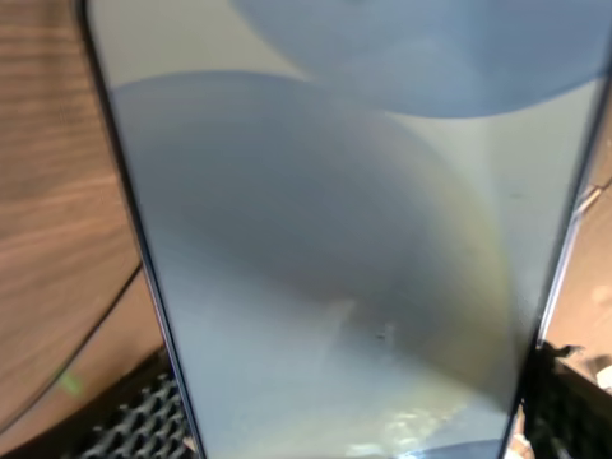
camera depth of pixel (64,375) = 41.2cm.
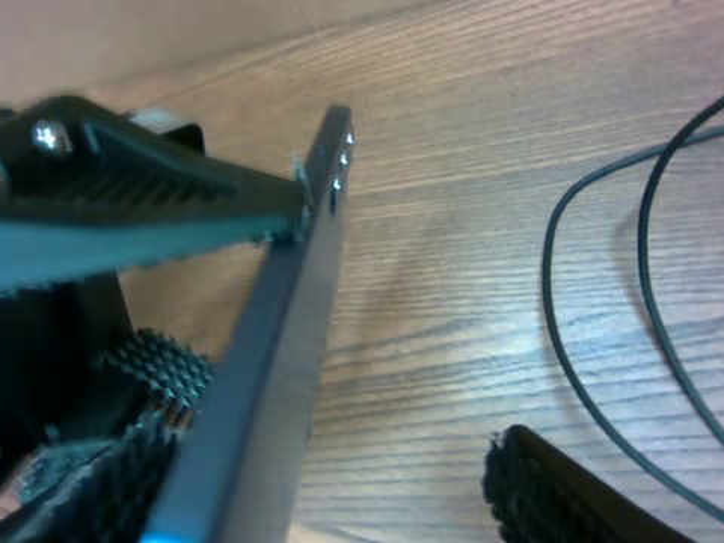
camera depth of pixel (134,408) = 15.8cm.
